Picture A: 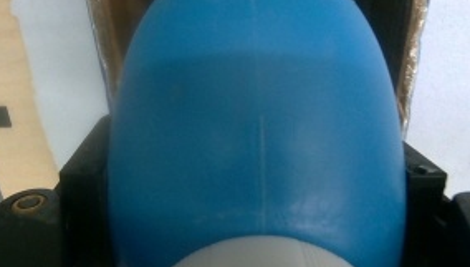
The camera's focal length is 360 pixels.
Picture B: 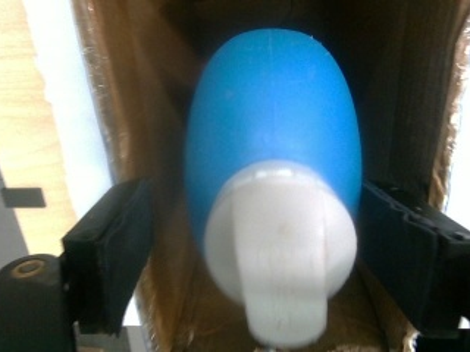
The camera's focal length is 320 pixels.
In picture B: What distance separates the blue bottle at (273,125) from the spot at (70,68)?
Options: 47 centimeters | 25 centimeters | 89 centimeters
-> 25 centimeters
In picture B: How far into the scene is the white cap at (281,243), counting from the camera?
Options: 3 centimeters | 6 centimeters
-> 6 centimeters
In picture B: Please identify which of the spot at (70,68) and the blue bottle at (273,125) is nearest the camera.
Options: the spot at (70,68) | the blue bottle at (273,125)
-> the blue bottle at (273,125)
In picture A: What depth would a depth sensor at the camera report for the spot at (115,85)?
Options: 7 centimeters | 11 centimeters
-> 11 centimeters
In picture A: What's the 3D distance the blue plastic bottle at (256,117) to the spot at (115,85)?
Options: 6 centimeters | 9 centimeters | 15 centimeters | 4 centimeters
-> 6 centimeters
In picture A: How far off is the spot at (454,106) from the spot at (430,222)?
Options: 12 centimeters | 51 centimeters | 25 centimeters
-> 25 centimeters
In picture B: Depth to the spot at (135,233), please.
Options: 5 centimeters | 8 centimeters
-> 8 centimeters
